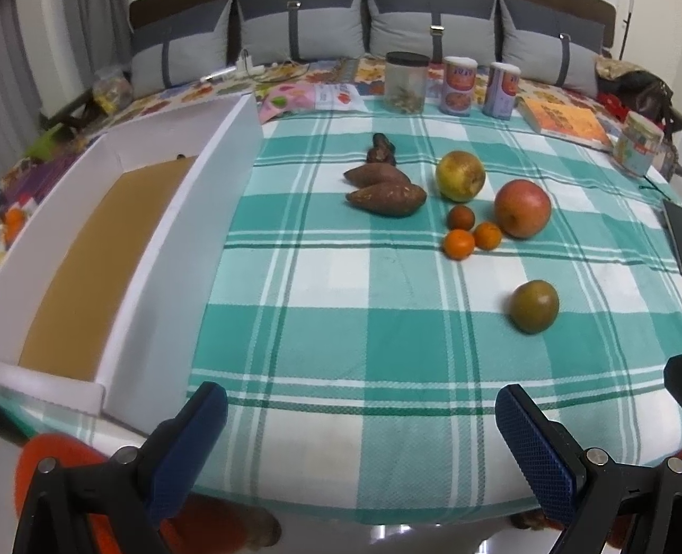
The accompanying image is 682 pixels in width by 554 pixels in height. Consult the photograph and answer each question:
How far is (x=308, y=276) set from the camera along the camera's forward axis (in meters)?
0.330

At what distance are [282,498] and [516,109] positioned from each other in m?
0.840

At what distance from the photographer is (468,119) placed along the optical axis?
1.846ft

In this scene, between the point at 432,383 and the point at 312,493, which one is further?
the point at 432,383

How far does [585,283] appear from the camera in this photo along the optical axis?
300 millimetres

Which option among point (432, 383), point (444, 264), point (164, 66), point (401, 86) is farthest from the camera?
point (164, 66)

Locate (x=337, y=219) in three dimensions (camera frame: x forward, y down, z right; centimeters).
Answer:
(38.3, -6.8, -0.4)

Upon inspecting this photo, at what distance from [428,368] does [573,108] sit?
2.486 feet

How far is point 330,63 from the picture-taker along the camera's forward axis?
1.126 m

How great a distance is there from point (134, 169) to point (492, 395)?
676mm

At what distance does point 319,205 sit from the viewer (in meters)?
0.402

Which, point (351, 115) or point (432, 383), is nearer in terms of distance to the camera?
point (432, 383)

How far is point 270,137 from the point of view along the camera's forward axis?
542mm

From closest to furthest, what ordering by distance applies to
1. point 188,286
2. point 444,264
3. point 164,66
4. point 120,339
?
point 120,339, point 188,286, point 444,264, point 164,66

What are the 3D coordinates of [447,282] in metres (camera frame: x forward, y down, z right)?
(0.313, 0.004, 0.105)

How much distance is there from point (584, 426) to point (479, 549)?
57.0 cm

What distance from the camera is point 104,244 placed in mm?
388

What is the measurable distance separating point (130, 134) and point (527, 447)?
674 mm

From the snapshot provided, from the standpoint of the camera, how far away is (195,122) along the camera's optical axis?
467 mm

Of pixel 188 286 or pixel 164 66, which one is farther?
pixel 164 66

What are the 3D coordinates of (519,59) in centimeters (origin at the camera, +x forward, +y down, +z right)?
(104.8, -98.0, 76.1)

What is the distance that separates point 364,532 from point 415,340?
0.570 m

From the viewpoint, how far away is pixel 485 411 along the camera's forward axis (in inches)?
8.98
